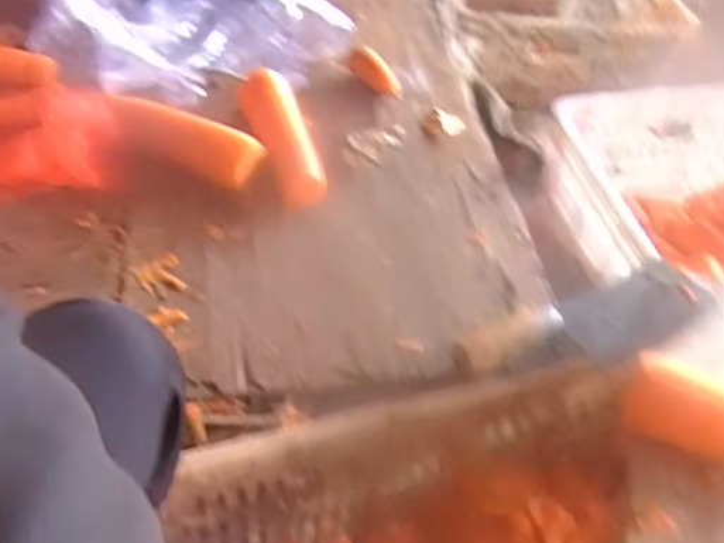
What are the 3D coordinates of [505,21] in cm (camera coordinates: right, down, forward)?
(21.7, -37.6, 121.1)

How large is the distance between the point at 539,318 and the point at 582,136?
45.5cm

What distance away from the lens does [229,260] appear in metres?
0.736

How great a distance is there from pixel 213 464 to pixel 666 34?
98.0 centimetres

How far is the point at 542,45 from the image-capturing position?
1.218 m

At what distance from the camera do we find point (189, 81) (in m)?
0.865

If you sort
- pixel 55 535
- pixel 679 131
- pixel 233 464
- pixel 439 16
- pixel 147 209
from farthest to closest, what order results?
pixel 439 16, pixel 679 131, pixel 147 209, pixel 233 464, pixel 55 535

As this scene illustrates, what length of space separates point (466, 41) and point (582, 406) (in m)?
0.637

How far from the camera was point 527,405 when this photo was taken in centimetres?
67.9

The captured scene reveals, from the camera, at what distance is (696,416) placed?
1.920ft

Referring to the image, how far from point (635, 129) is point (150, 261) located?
0.652 m

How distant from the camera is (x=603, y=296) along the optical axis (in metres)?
0.720

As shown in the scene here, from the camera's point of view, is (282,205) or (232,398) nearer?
(232,398)

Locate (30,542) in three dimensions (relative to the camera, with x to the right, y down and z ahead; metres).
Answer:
(-0.077, 0.063, 0.184)

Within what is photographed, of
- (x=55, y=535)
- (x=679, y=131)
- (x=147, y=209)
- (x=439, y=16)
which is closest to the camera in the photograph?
(x=55, y=535)

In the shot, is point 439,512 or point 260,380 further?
point 439,512

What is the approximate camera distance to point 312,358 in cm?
67.0

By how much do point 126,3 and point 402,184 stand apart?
0.431m

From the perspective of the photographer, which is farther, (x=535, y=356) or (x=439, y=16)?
(x=439, y=16)

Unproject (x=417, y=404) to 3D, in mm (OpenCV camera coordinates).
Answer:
(45, 109, 657)

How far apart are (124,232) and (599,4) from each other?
4.020ft

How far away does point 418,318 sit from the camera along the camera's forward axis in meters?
0.710

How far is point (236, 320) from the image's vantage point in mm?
689
